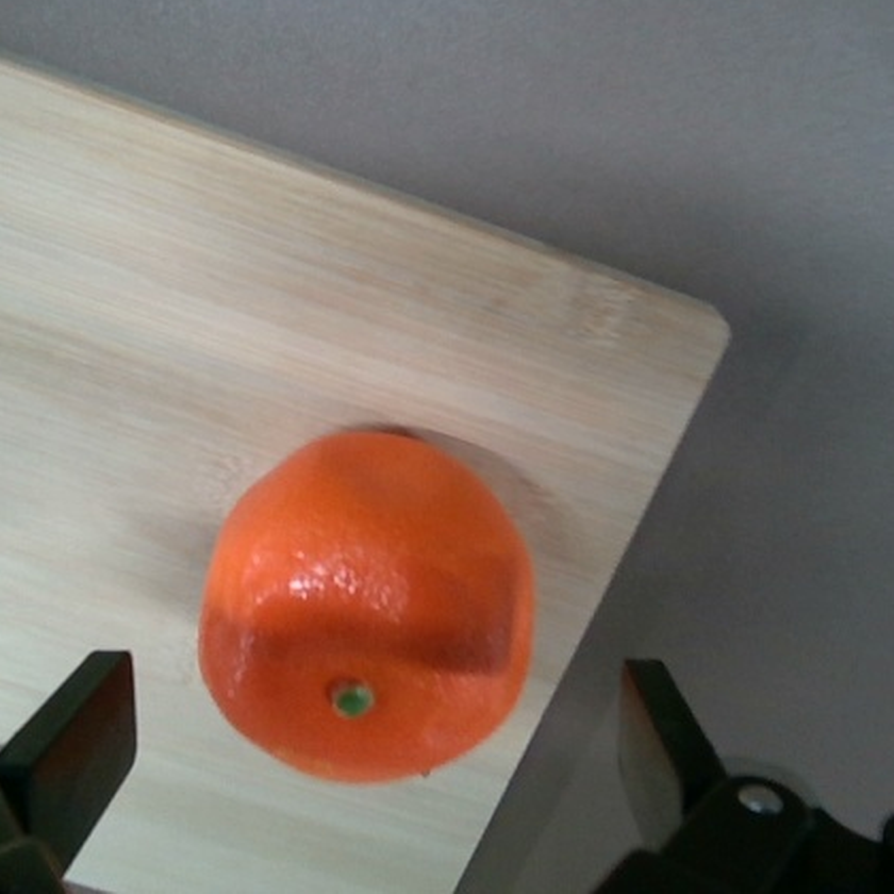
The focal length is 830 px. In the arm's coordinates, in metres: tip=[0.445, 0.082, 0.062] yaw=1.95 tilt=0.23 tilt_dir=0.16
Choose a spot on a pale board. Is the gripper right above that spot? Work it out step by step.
Pale board: pixel (47, 309)
Going straight down, the gripper lands at: (378, 702)
Offset right in the image ≈ -0.083 m
Offset up in the image ≈ 0.070 m
Image right, in the arm's axes = (cos(yaw), sin(yaw)) = (cos(1.95), sin(1.95)) = (-0.370, 0.929)
Image up, in the arm's axes = (-sin(yaw), cos(yaw)) = (-0.929, -0.370)
Move = offset right × image right + offset up × image up = -0.083 × (-0.370, 0.929) + 0.070 × (-0.929, -0.370) = (-0.034, -0.103) m
New position = tip + move = (0.445, 0.082) + (-0.034, -0.103) = (0.411, -0.021) m
Distance to move = √((-0.034)² + (-0.103)²) = 0.108 m
Lined up (within 0.02 m)? 0.108 ≥ 0.02, so no
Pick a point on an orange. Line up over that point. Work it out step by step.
Orange: pixel (365, 643)
Going straight down, the gripper lands at: (378, 702)
Offset right in the image ≈ -0.002 m
Offset up in the image ≈ 0.013 m
Image right, in the arm's axes = (cos(yaw), sin(yaw)) = (cos(1.95), sin(1.95)) = (-0.370, 0.929)
Image up, in the arm's axes = (-sin(yaw), cos(yaw)) = (-0.929, -0.370)
Move = offset right × image right + offset up × image up = -0.002 × (-0.370, 0.929) + 0.013 × (-0.929, -0.370) = (-0.011, -0.007) m
New position = tip + move = (0.445, 0.082) + (-0.011, -0.007) = (0.434, 0.075) m
Distance to move = √((-0.011)² + (-0.007)²) = 0.013 m
Lined up before the move (within 0.02 m)? 0.013 < 0.02, so yes
